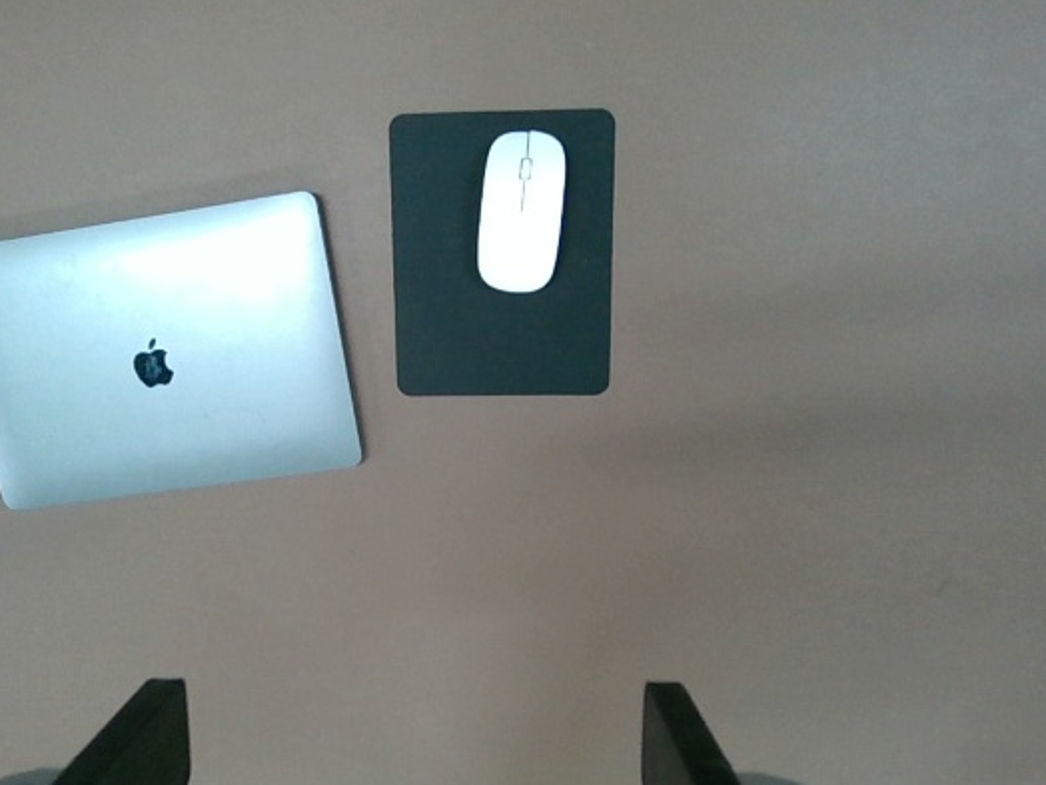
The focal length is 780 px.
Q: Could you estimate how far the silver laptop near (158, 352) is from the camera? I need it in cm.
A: 60.0 cm
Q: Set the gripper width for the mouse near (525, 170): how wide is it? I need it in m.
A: 0.057 m
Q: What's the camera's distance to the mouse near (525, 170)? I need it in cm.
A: 54.7 cm
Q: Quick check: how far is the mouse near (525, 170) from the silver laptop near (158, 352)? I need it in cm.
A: 31.1 cm
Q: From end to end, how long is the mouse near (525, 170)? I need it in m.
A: 0.114 m
